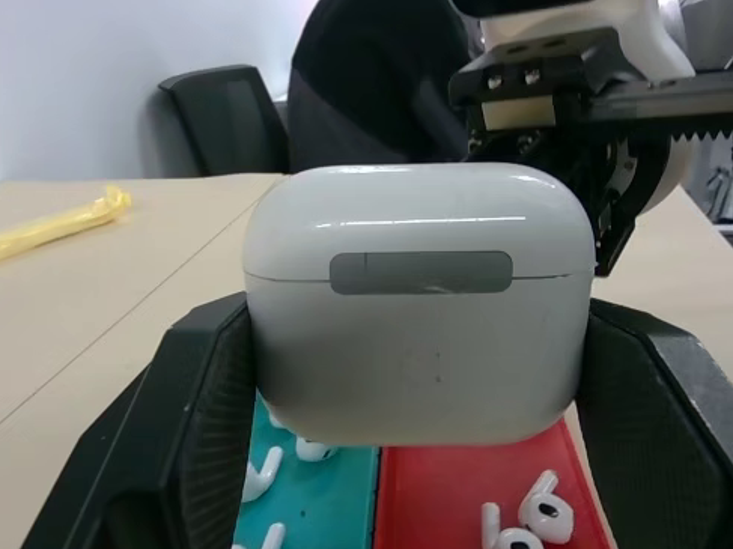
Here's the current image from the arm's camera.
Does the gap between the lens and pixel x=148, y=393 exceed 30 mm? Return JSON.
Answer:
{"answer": true}
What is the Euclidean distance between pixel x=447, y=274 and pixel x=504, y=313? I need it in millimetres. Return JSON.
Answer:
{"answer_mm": 10}
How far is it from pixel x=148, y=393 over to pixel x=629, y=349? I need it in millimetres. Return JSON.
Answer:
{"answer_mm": 61}
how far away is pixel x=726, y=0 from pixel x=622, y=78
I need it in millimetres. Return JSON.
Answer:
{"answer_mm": 79}
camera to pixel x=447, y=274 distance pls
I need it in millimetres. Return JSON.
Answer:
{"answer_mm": 83}
